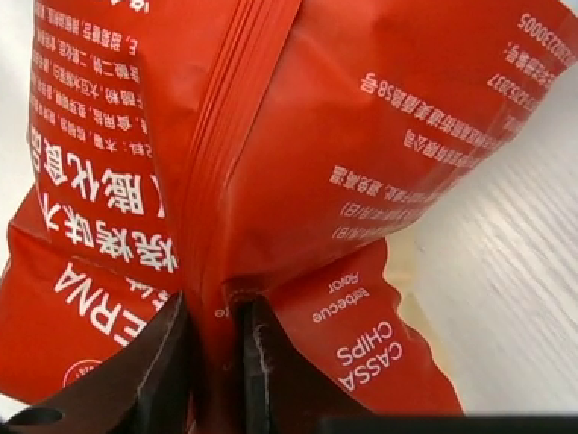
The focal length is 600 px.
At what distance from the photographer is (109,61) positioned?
0.12m

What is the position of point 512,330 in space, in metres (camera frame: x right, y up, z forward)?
(0.079, -0.040, 0.214)

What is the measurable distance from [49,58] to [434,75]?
0.281 feet

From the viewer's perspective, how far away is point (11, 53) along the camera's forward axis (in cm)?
27.9

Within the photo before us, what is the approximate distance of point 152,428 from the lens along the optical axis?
0.280 ft

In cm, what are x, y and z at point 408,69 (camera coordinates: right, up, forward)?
(2.2, 2.8, 11.4)

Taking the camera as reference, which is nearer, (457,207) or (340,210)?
(340,210)

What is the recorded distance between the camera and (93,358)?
0.537ft

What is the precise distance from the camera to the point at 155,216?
142mm

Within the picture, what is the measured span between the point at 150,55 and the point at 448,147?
6.4 cm

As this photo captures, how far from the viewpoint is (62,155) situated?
143mm

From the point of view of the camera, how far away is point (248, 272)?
0.416ft

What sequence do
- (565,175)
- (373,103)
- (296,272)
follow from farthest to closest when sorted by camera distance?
(565,175) → (296,272) → (373,103)

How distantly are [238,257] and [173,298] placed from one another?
0.02 m

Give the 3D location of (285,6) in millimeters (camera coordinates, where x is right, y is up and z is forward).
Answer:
(-1, 37, 107)

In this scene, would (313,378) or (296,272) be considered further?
(296,272)

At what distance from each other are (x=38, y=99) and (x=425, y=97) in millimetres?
91

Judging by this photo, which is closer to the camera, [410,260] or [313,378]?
[313,378]

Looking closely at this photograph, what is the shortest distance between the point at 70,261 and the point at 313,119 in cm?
9.1

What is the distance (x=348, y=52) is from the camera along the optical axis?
4.32 inches

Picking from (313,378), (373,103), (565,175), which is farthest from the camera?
(565,175)

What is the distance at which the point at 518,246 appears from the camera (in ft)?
0.71
